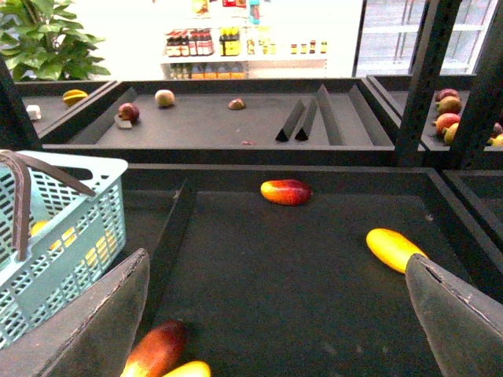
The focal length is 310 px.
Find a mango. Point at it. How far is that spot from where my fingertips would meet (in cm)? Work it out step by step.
Where the fingertips would meet: pixel (276, 262), depth ≈ 10.0 cm
Mango: pixel (388, 245), depth ≈ 61.0 cm
Forward = object depth - fingertip depth = 61.0 - 10.0 = 51.0 cm
Right of the fingertips ≈ 26.0 cm
Down from the fingertips ≈ 8.2 cm
Total distance = sqrt(forward^2 + right^2 + down^2) = sqrt(51.0^2 + 26.0^2 + 8.2^2) = 57.8 cm
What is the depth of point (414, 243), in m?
0.672
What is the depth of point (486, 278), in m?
0.559
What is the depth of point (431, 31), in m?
0.657
